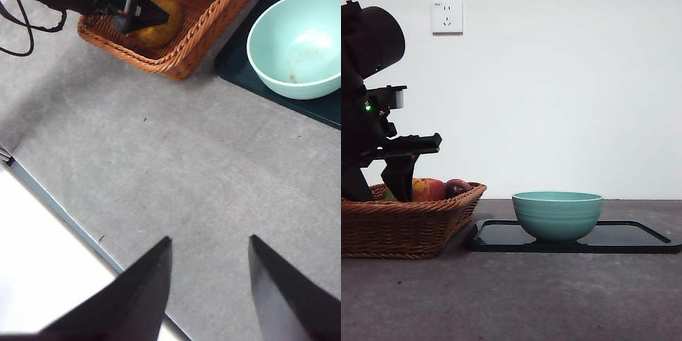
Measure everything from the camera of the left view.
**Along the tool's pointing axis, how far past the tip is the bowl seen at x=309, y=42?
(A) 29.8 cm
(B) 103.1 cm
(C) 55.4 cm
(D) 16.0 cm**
(A) 29.8 cm

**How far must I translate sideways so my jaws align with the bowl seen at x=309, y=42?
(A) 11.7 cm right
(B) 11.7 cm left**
(A) 11.7 cm right

